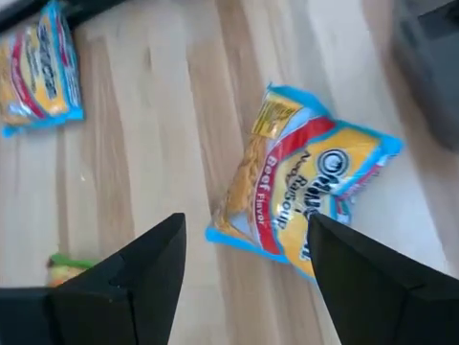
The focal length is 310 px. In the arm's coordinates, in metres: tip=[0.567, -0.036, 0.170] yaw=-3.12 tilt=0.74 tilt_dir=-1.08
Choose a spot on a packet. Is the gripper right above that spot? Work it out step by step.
Packet: at (302, 205)
Where the gripper would land: (309, 249)
Gap right in the picture ≈ 0.004 m
Gap up in the picture ≈ 0.028 m
Picture right, in the arm's axes = (cos(yaw), sin(yaw)) = (cos(-3.12), sin(-3.12)) = (-1.000, -0.022)
Picture up, in the arm's axes = (-sin(yaw), cos(yaw)) = (0.022, -1.000)
Move = gap right × picture right + gap up × picture up = 0.004 × (-1.000, -0.022) + 0.028 × (0.022, -1.000) = (-0.003, -0.028) m
New position = tip + move = (0.567, -0.036) + (-0.003, -0.028) = (0.564, -0.064) m
Distance to move = √((-0.003)² + (-0.028)²) = 0.028 m
Lined up (within 0.02 m)? 0.028 ≥ 0.02, so no
